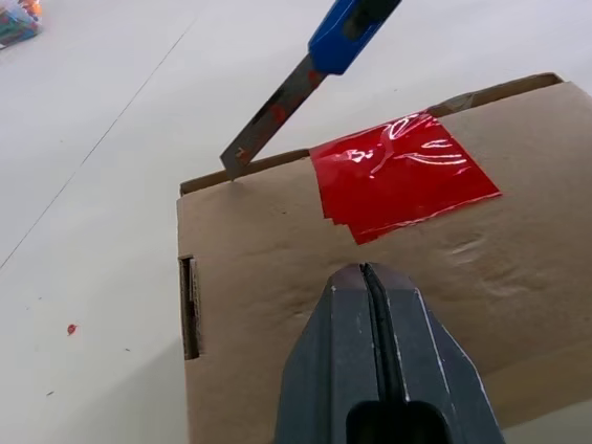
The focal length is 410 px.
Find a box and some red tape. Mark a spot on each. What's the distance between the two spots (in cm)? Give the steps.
Box: at (546, 276), depth: about 9.9 cm
Red tape: at (394, 175), depth: about 13.3 cm
Gap in the image plane: about 4.4 cm
Depth gap = 13.3 - 9.9 = 3.4 cm
Distance = sqrt(gap in the image plane^2 + depth gap^2) = sqrt(4.4^2 + 3.4^2) = 5.6 cm
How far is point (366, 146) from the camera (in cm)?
14.5
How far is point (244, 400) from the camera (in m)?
0.09
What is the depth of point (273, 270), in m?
0.12
